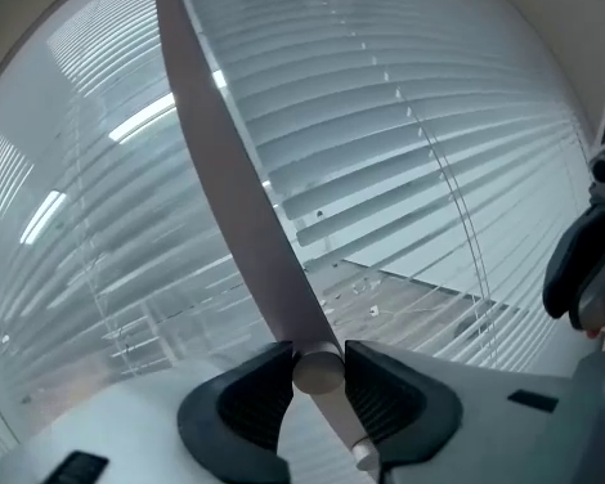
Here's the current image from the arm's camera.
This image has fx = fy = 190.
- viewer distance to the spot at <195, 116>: 10.6 centimeters
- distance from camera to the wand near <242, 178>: 10.6 centimeters
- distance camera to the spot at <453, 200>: 16.5 centimeters
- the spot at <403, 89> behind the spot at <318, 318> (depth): 5.5 centimeters
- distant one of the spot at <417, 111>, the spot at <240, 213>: the spot at <417, 111>
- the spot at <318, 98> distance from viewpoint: 15.2 centimeters
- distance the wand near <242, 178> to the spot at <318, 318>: 9.0 centimeters
